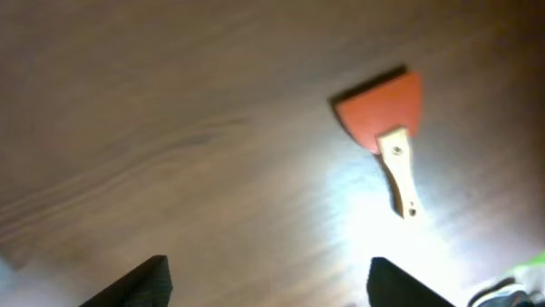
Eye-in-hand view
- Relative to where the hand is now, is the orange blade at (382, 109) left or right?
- Right
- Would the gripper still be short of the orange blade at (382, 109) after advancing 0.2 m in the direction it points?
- Yes
